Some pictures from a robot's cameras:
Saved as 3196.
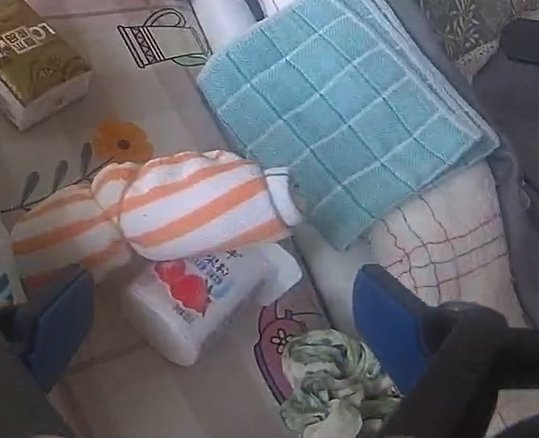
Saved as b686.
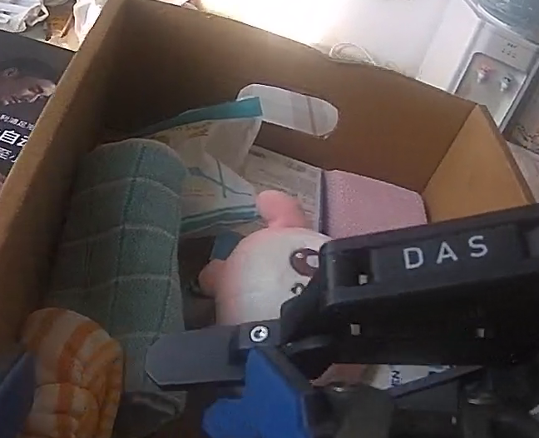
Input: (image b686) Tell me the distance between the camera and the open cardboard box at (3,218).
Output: 21.7 cm
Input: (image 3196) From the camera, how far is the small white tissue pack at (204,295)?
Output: 26.7 cm
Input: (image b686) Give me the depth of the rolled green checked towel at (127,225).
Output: 31.7 cm
